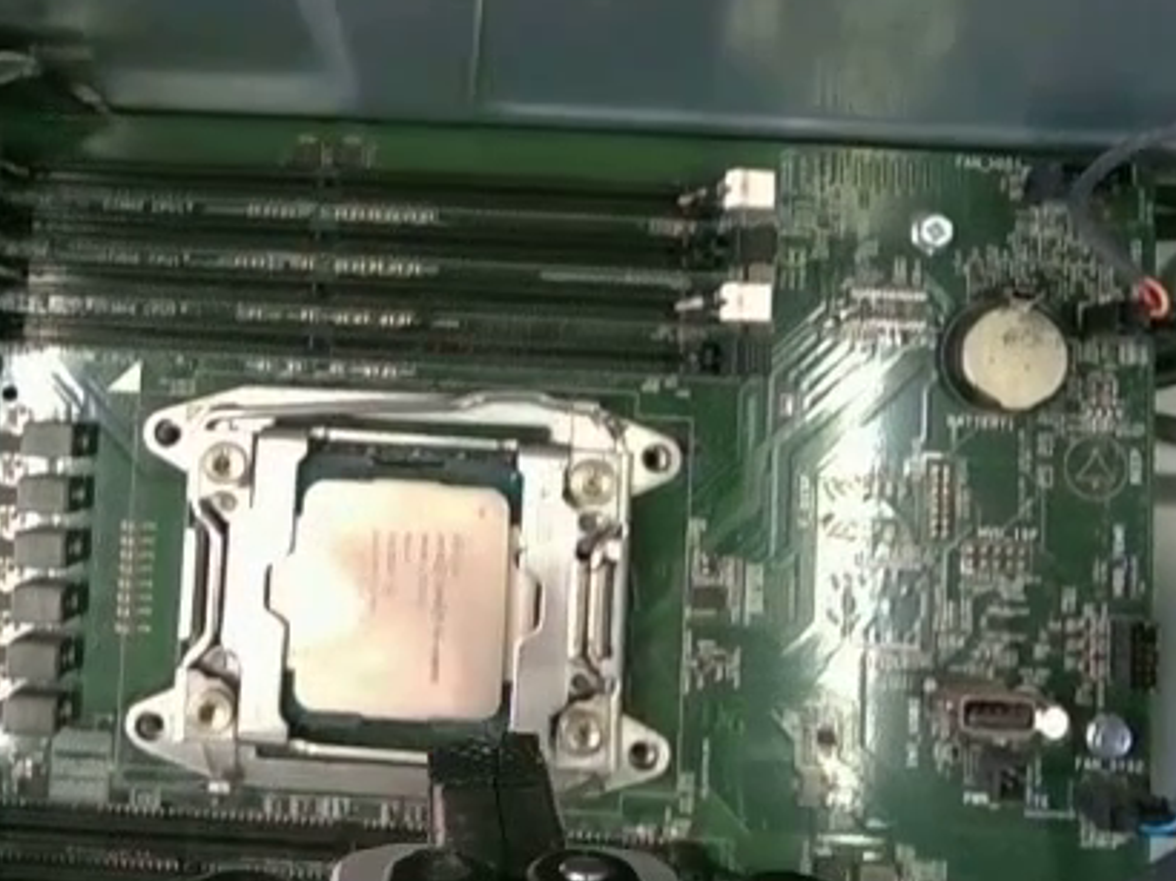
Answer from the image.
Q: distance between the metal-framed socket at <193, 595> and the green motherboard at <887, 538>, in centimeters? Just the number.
13.2
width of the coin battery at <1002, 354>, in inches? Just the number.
0.9
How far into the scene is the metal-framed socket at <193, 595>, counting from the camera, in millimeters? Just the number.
213
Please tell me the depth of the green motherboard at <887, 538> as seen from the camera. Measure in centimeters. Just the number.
21.7
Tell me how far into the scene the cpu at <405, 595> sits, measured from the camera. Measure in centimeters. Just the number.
21.0
